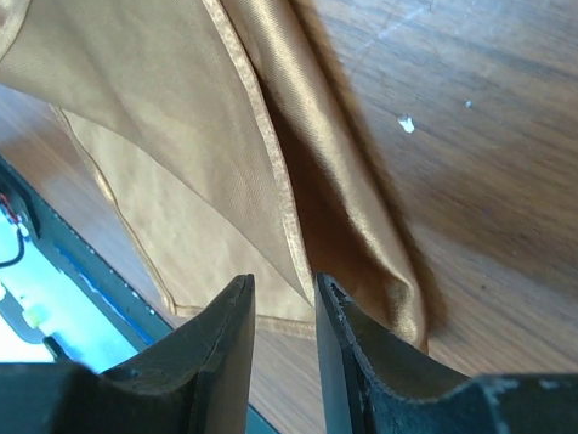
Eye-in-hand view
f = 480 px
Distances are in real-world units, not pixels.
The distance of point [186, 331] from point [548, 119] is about 10.0 centimetres.
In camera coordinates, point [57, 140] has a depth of 36.9 centimetres.
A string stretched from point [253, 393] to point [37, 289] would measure 57.8 centimetres.
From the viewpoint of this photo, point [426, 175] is 15.1 centimetres away.
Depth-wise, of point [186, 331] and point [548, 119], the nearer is point [186, 331].
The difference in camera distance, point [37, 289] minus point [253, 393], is 42.7 centimetres.
